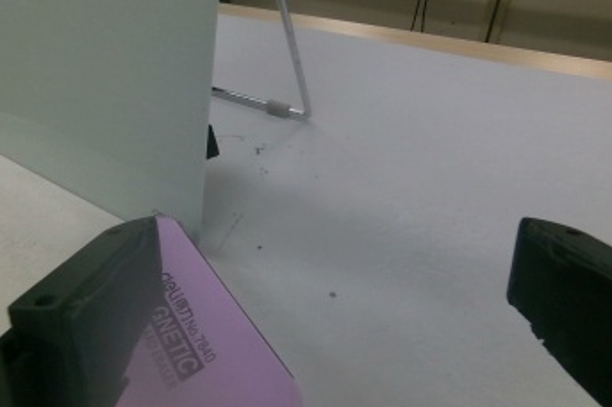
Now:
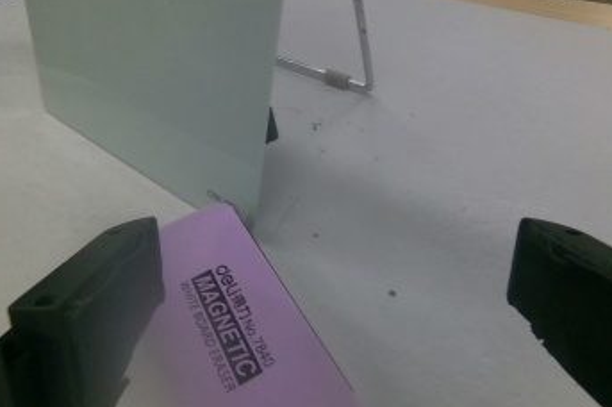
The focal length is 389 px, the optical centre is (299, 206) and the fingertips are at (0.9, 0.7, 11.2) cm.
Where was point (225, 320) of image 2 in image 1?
[167, 322]
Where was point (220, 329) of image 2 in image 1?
[162, 331]
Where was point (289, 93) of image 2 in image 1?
[233, 122]
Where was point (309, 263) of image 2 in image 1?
[253, 272]
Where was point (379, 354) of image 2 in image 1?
[321, 350]
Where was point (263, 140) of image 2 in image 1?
[203, 156]
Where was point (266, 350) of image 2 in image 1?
[208, 347]
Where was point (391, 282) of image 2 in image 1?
[332, 285]
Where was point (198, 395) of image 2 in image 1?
[139, 395]
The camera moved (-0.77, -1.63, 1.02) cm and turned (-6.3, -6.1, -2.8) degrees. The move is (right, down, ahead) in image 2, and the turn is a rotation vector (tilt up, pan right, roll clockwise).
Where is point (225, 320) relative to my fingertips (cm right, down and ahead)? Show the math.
Same point in image 1: (167, 322)
Lens distortion: small
Without the rotation = (167, 322) rotated by (6.3, 6.1, 2.8) degrees = (210, 269)
Parallax in y = 269 - 320 = -51 px
Pixels from centre = 269 - 206 = 63 px
Depth = (focal length * move down - pixels from centre * move ahead) / parallax = (389 * (-1.63) - 63 * 1.02) / (-51) = (-634.07 - 64.26) / (-51) = -698.33 / (-51) = 13.7 cm
Right of the camera = (x - centre x) * depth / focal length = (225 - 299) * 13.7 / 389 = -2.6 cm
Down from the camera = (y - centre y) * depth / focal length = (320 - 206) * 13.7 / 389 = 4.0 cm
Offset = (right, down, depth) - fingertips = (-2.6, 4.0, 13.7) - (0.9, 0.7, 11.2) = (-3.5, 3.3, 2.5) cm
Between the fingers? no
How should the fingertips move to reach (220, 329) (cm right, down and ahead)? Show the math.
Same point in image 1: (162, 331)
Lens distortion: small
Without the rotation = (162, 331) rotated by (6.3, 6.1, 2.8) degrees = (206, 277)
Parallax in y = 277 - 329 = -52 px
Pixels from centre = 277 - 206 = 71 px
Depth = (focal length * move down - pixels from centre * move ahead) / parallax = (389 * (-1.63) - 71 * 1.02) / (-52) = (-634.07 - 72.42) / (-52) = -706.49 / (-52) = 13.6 cm
Right of the camera = (x - centre x) * depth / focal length = (220 - 299) * 13.6 / 389 = -2.8 cm
Down from the camera = (y - centre y) * depth / focal length = (329 - 206) * 13.6 / 389 = 4.3 cm
Offset = (right, down, depth) - fingertips = (-2.8, 4.3, 13.6) - (0.9, 0.7, 11.2) = (-3.7, 3.6, 2.4) cm
Between the fingers? no
